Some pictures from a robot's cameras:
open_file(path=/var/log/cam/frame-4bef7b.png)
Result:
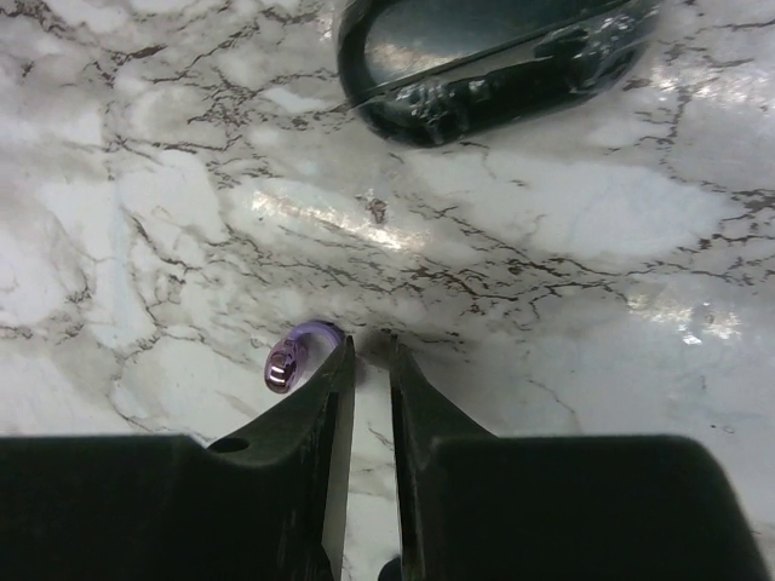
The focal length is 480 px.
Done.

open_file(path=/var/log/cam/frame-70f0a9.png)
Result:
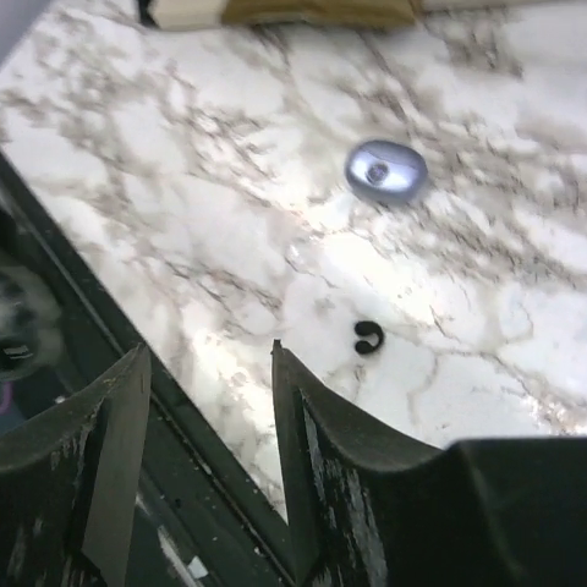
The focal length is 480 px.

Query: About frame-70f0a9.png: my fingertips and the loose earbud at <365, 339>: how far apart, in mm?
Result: The gap is 253 millimeters.
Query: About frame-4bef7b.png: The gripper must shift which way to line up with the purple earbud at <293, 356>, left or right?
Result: Left.
